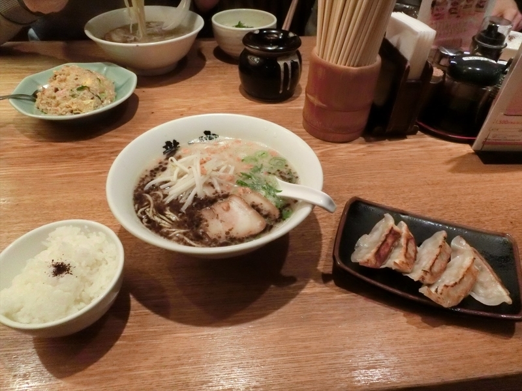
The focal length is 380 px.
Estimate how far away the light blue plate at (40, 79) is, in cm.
58.3
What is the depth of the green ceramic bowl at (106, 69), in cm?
58.3
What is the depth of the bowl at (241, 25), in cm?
75.6
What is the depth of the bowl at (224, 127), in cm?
39.9
